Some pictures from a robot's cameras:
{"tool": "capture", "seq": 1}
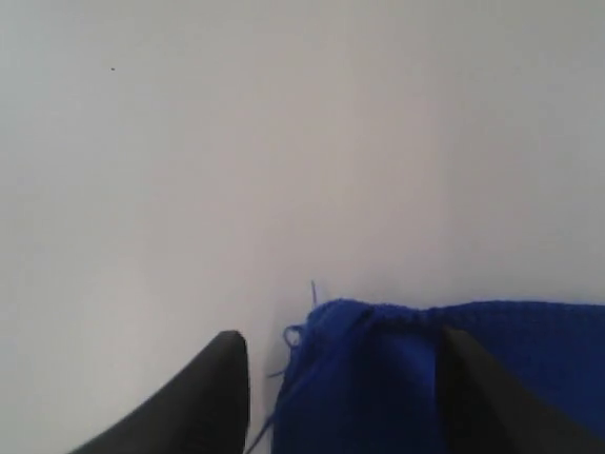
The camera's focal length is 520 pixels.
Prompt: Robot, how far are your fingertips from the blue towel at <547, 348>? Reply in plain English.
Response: Around 0.064 m to the blue towel at <547, 348>.

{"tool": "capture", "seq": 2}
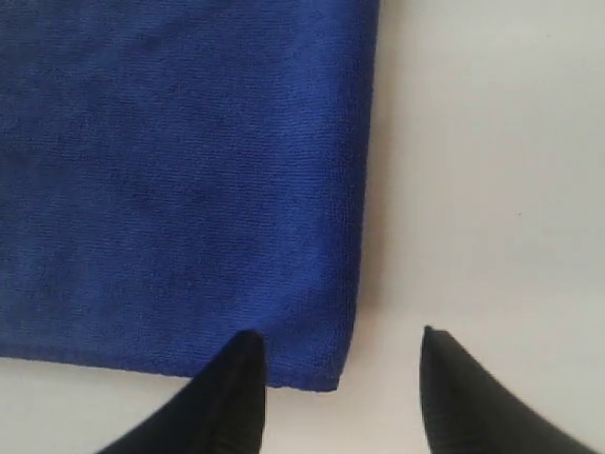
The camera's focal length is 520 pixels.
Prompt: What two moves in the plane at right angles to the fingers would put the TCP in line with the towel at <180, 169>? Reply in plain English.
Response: About 0.057 m left and 0.027 m up.

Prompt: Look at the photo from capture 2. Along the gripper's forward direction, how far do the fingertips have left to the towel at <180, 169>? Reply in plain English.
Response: About 0.079 m along the axis.

